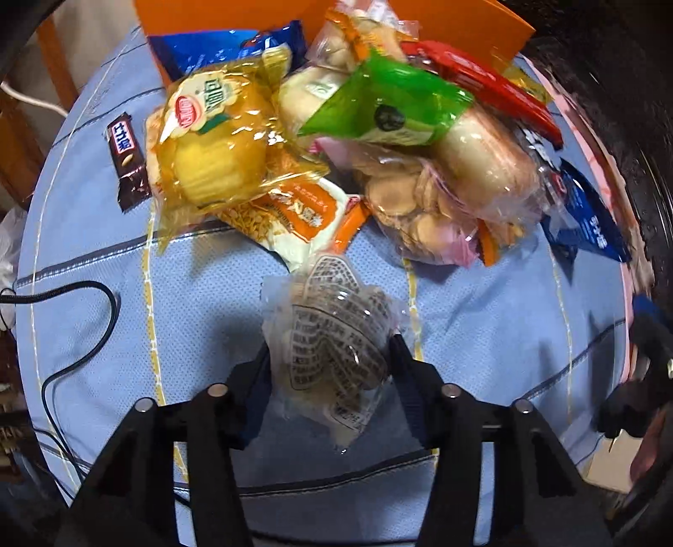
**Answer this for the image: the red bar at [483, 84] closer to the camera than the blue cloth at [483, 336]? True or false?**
True

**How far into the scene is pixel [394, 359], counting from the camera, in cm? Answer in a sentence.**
In camera coordinates, pixel [394, 359] has a depth of 10.5 cm.

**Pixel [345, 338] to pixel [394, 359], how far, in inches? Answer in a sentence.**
The direct distance between pixel [345, 338] and pixel [394, 359] works out to 0.9 in.

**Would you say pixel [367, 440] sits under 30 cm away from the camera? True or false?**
True

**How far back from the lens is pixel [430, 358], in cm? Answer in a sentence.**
Pixel [430, 358] appears at a camera distance of 14.1 cm.

